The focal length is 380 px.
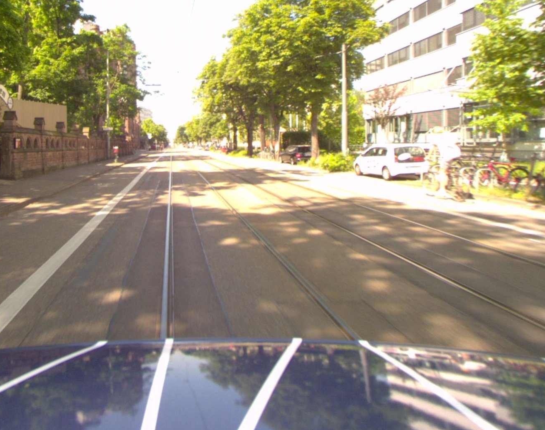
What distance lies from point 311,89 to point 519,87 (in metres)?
12.8

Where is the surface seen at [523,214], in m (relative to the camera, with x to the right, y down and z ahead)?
(5.64, -0.15, 11.01)

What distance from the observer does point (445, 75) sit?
108ft

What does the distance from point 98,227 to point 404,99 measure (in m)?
36.1

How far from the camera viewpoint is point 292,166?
27.4 metres

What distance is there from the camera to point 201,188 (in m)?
13.5

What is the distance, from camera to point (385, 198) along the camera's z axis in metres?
12.6

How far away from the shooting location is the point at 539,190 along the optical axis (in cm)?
1193

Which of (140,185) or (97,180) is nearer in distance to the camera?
(140,185)

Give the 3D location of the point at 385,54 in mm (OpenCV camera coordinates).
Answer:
(10787, -16077, 39975)

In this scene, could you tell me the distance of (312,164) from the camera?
80.9 ft

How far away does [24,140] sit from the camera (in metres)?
14.3

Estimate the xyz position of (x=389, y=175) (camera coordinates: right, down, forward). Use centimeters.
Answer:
(439, -166, 1687)

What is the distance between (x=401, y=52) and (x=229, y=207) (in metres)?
34.2

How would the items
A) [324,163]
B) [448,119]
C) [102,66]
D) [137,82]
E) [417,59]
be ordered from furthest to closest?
[137,82] > [102,66] > [417,59] > [448,119] > [324,163]

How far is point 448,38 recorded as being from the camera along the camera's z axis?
32333 millimetres

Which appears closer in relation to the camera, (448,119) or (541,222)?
(541,222)

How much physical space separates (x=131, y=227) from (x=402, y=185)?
11367 mm

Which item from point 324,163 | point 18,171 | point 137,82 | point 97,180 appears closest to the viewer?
point 18,171

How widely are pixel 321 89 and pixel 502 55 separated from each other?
485 inches

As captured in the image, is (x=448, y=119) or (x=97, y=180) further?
(x=448, y=119)

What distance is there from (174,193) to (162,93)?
3494 centimetres

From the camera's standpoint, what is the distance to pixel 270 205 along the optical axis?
10.3 metres
